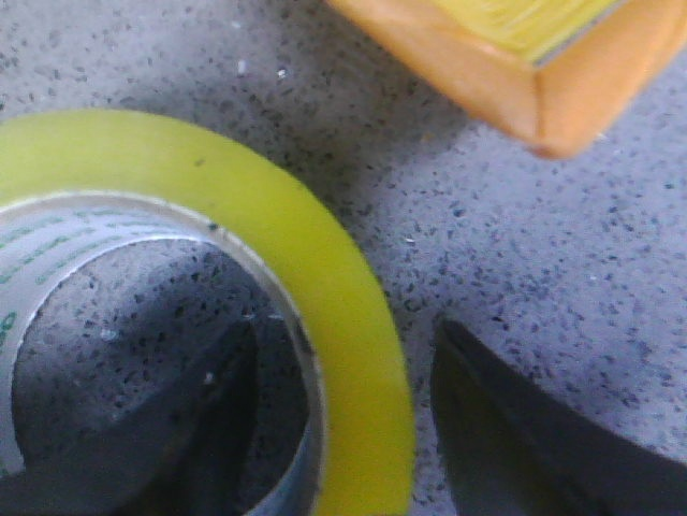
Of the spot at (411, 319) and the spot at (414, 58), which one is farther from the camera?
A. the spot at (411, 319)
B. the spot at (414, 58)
A
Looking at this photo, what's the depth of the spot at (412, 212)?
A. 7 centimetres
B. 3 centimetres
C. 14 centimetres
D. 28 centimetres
C
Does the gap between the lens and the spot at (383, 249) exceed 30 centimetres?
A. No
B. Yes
A
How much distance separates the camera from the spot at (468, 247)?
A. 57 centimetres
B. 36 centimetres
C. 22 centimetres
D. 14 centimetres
D
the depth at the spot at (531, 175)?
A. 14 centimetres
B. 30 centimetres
A
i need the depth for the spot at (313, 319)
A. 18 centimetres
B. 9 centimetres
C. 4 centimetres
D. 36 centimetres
B
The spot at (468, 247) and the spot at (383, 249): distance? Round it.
2 centimetres.
